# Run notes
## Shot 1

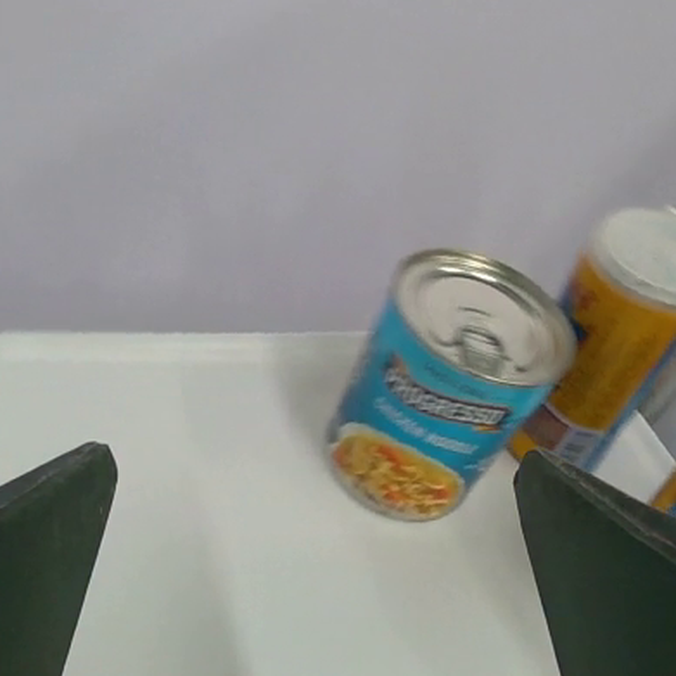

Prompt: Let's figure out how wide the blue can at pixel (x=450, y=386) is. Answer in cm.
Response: 7.7

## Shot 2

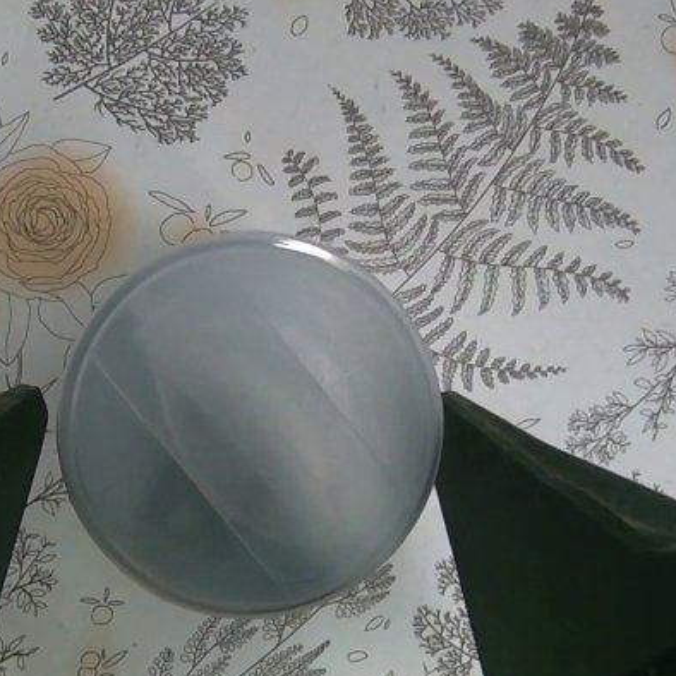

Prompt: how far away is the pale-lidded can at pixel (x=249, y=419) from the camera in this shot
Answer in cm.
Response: 11.6

